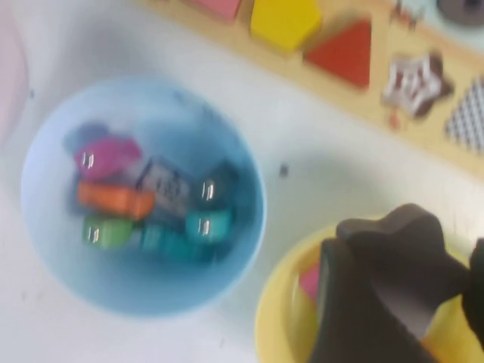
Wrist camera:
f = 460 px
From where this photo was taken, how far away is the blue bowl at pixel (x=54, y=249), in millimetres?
232 millimetres
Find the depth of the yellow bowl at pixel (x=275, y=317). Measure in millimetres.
241 millimetres
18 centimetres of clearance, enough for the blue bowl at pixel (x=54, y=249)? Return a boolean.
True
